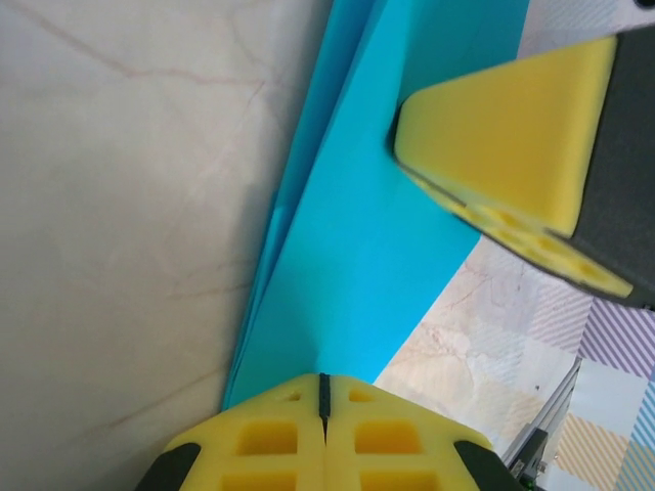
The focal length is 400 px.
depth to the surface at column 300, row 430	7 centimeters
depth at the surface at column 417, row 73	9 centimeters
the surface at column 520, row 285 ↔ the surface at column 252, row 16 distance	20 centimeters
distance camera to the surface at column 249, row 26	6 centimeters
